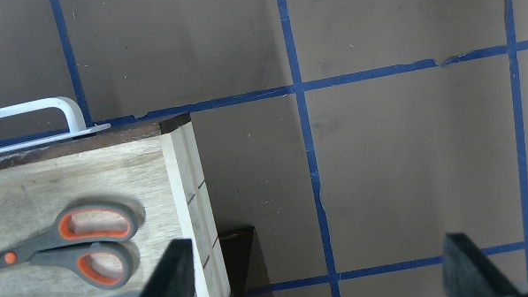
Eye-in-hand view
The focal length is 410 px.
In the gripper's forward direction, the gap from the tips to the handle at (103,263) measures 19 cm.
Relative to where the jaws point in the wrist view, the handle at (103,263) is 11 cm down.
Relative to my fingers, the handle at (103,263) is on my left.
